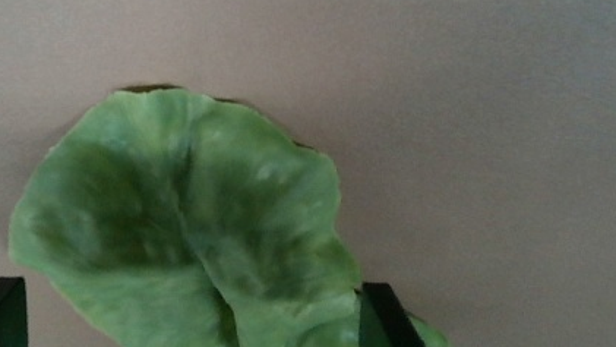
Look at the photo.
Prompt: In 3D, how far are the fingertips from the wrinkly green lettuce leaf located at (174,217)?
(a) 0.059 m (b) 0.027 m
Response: (b)

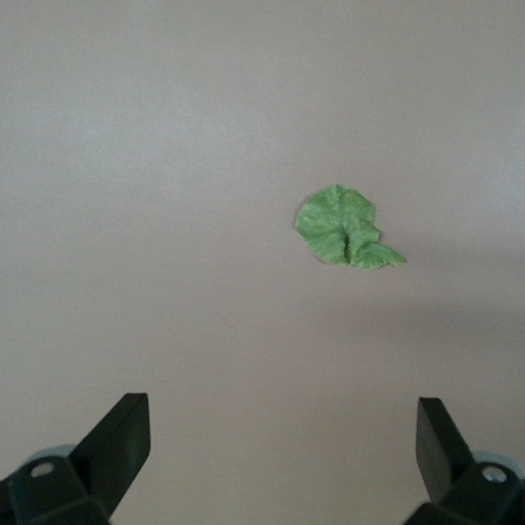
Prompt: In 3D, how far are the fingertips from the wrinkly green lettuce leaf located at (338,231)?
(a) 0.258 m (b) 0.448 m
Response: (b)

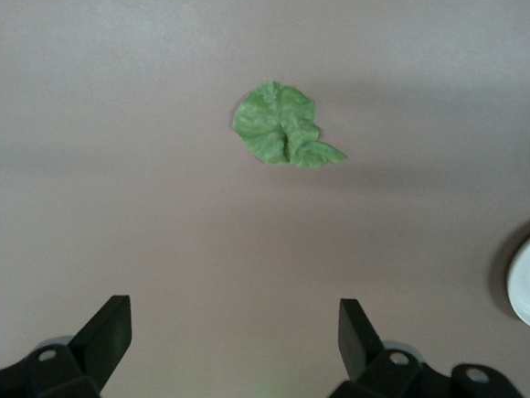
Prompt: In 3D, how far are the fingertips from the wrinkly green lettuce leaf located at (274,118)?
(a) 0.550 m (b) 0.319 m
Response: (b)

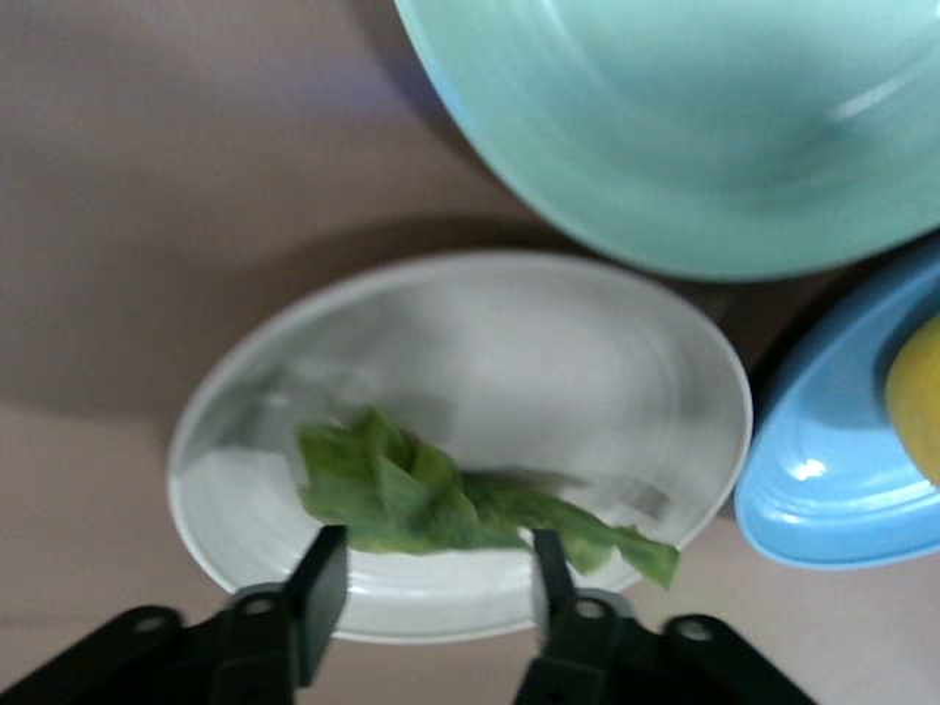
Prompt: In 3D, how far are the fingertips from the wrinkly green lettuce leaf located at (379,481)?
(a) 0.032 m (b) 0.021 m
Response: (a)

